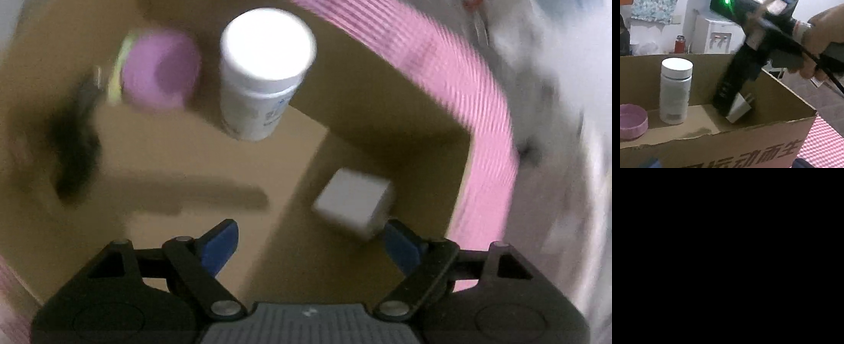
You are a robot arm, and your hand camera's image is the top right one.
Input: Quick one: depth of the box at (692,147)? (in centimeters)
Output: 23.8 cm
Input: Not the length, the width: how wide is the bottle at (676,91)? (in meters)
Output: 0.051 m
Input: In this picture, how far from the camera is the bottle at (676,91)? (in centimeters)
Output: 38.2 cm
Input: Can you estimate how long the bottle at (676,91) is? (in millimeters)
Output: 117 mm
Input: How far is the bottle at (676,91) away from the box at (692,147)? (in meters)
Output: 0.166 m
